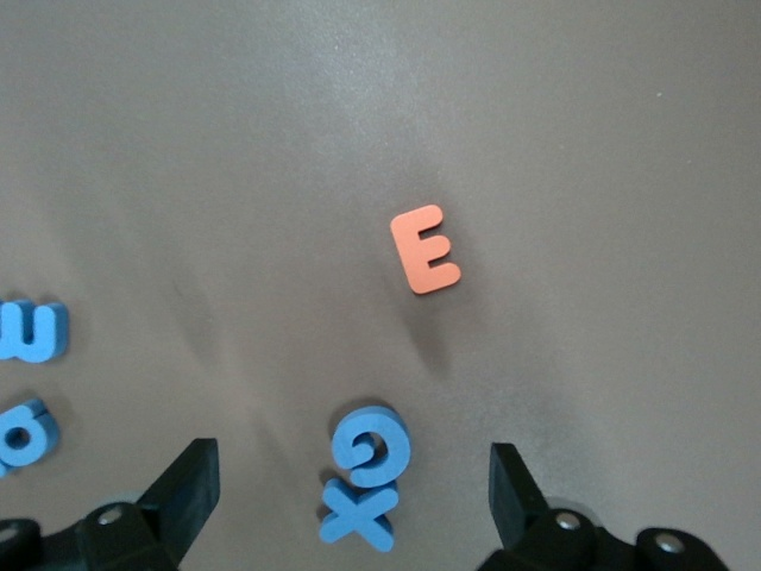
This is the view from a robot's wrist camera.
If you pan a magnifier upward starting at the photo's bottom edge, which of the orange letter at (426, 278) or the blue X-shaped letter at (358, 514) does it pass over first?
The blue X-shaped letter.
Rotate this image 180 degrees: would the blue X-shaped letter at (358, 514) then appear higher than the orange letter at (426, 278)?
Yes.
